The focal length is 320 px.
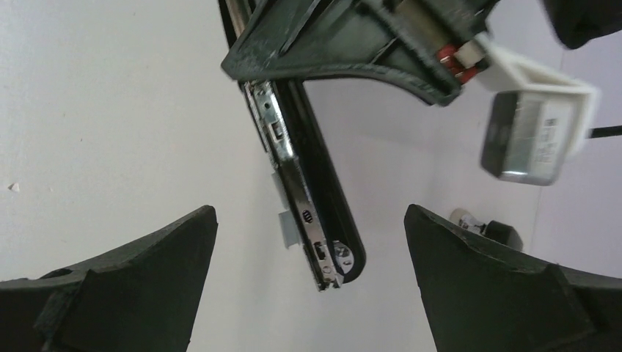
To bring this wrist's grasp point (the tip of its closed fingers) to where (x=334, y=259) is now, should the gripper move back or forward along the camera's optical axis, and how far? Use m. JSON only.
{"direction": "forward", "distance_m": 0.052}

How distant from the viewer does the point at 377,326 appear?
0.36 meters

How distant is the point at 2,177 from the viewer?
0.20 meters

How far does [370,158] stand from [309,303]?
0.16 m

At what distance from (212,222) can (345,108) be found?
211 millimetres

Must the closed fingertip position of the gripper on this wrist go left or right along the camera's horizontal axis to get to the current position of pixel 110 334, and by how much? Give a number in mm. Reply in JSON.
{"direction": "left", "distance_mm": 44}

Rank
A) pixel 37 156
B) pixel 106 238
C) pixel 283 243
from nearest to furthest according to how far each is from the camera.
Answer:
pixel 37 156, pixel 106 238, pixel 283 243

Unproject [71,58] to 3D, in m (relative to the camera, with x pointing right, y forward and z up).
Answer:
(-0.165, 0.212, 0.080)

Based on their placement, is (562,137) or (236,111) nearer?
(562,137)

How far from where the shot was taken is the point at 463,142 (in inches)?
15.92

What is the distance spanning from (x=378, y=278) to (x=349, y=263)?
0.17 m

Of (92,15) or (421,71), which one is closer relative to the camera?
(421,71)

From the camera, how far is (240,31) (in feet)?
0.56

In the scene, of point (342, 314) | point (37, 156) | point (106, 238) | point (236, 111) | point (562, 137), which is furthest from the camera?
point (342, 314)

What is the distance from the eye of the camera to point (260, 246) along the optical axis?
288 mm

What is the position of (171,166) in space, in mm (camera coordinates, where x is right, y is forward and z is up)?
(-112, 247, 7)

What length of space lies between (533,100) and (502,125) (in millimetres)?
20

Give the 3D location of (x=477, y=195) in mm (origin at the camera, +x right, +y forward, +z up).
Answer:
(222, 427, -26)

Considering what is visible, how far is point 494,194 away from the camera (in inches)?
17.53

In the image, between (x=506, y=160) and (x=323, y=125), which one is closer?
(x=506, y=160)

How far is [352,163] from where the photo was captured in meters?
0.33

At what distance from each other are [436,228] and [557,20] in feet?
0.52

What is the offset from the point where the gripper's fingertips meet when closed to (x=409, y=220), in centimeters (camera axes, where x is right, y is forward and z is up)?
(4.6, -0.5, -0.3)

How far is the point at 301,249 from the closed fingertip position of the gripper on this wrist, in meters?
0.17

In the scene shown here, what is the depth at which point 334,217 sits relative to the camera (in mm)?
197

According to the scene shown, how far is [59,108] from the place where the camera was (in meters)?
0.21

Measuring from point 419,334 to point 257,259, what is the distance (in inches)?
9.84
